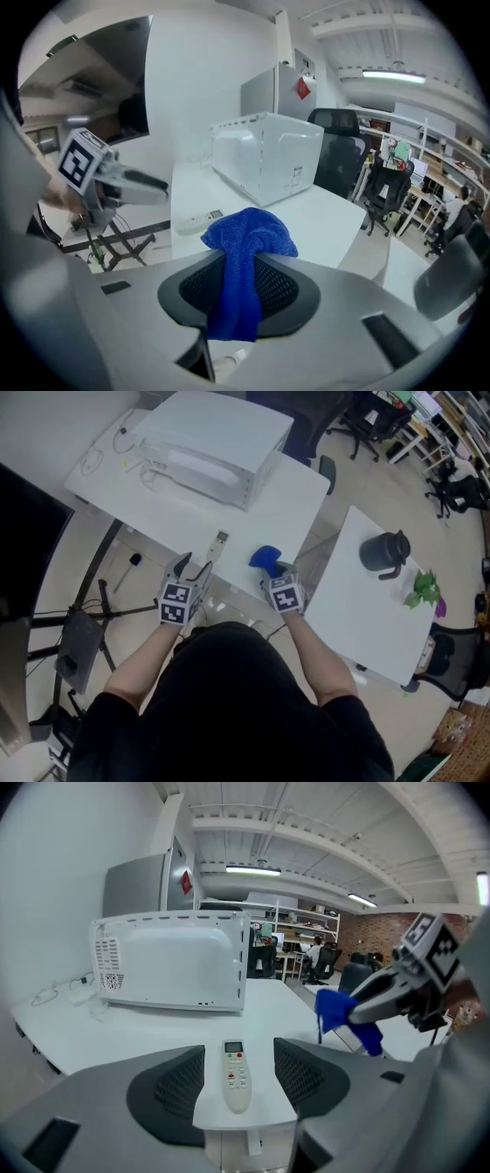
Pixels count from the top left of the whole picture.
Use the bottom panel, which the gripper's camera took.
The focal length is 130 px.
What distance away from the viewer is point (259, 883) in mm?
3023

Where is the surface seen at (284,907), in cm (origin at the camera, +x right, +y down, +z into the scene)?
(99.8, -176.4, 302.8)

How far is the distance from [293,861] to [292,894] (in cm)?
99.9

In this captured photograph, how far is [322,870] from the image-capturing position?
2.447 metres

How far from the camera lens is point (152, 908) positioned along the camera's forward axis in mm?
613

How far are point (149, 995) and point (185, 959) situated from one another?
0.492 ft

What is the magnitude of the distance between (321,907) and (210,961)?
4.040 metres

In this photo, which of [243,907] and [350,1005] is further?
[243,907]

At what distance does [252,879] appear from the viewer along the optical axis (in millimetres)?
2968

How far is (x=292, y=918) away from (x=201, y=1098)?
12.563ft

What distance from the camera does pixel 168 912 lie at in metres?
0.251

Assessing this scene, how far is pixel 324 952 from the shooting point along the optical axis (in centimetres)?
245.1

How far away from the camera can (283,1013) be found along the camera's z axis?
1.260 ft

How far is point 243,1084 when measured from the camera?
0.156 meters

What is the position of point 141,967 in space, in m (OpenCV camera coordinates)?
(-0.246, -0.024, 0.261)

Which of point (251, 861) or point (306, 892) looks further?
point (306, 892)

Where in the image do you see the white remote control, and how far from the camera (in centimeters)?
[235, 1075], 16.9 centimeters
